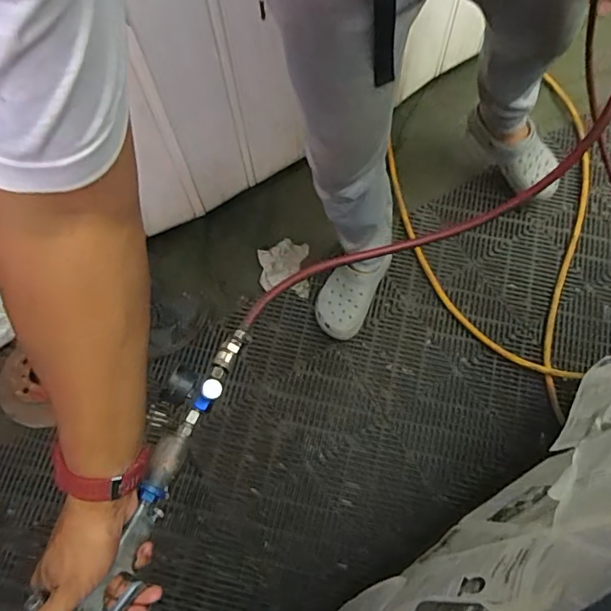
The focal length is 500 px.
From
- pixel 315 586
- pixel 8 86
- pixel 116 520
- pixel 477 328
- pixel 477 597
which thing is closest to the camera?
pixel 8 86

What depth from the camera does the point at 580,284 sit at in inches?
47.30

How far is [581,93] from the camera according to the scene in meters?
1.420

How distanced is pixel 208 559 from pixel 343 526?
289 mm

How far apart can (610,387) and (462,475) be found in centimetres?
35.8

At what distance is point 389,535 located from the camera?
3.279 ft

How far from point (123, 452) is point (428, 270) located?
0.973m

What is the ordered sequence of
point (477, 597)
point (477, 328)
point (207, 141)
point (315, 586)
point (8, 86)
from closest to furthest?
point (8, 86), point (477, 597), point (315, 586), point (207, 141), point (477, 328)

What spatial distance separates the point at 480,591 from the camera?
491 mm

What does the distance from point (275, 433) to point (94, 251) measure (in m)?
0.831

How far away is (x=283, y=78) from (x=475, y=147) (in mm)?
621

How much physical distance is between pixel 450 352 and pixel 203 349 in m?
0.578

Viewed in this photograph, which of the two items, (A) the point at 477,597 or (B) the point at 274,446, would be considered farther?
(B) the point at 274,446

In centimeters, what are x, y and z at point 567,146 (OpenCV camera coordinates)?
(71.7, -43.1, 138.3)

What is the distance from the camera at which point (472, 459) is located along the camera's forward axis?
105.9 centimetres

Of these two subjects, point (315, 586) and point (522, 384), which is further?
point (522, 384)

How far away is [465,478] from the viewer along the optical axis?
1042 millimetres

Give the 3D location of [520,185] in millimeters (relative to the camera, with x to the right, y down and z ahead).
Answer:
(515, -284, 1204)

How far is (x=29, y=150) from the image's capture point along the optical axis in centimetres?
26.2

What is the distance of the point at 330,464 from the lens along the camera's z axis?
1.057 m

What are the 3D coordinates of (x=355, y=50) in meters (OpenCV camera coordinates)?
(0.059, -0.296, 0.608)

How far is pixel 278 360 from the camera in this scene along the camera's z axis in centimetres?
114.6
